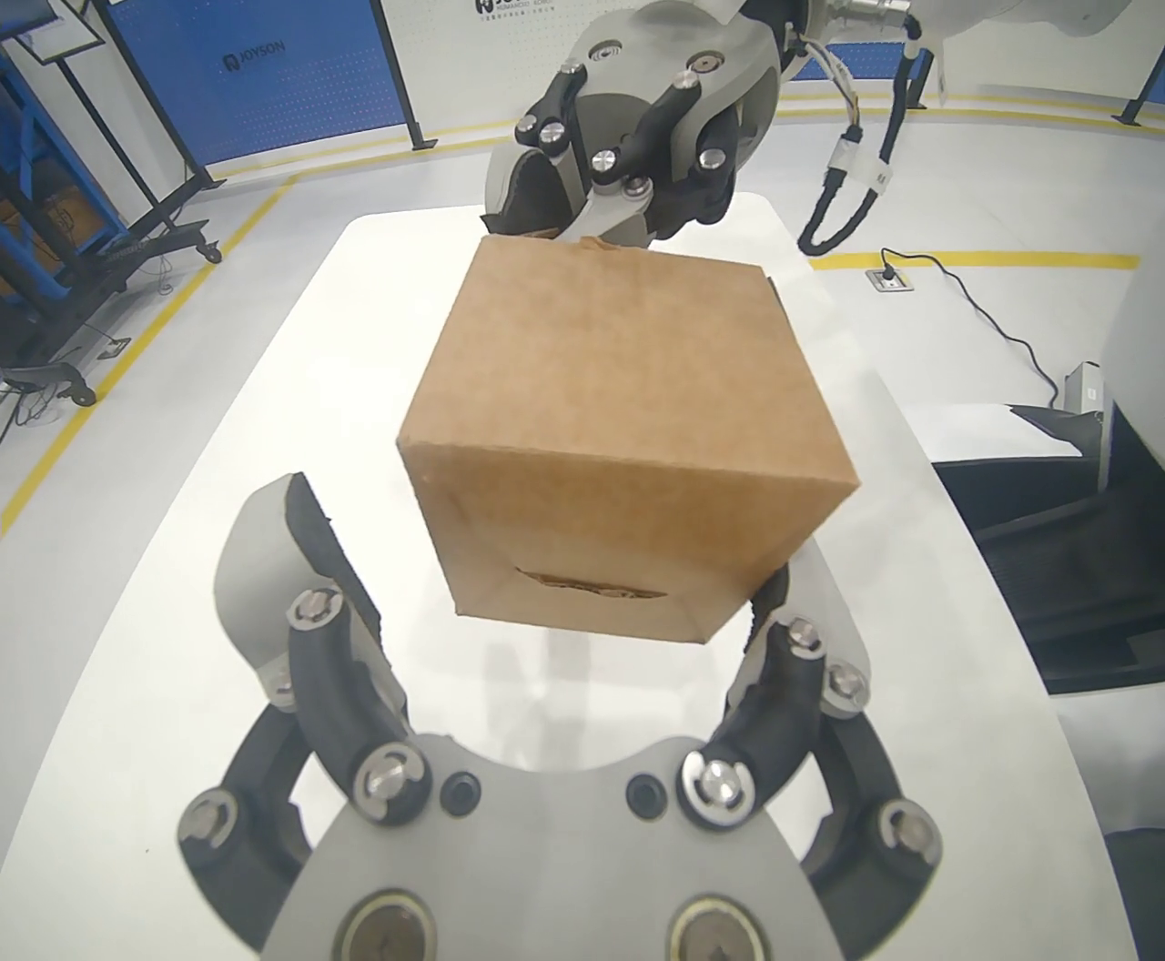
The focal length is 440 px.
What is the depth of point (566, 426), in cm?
7.6
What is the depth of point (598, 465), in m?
0.07
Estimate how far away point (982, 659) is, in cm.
23.4
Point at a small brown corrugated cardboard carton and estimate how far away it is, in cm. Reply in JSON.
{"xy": [621, 441], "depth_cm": 7.5}
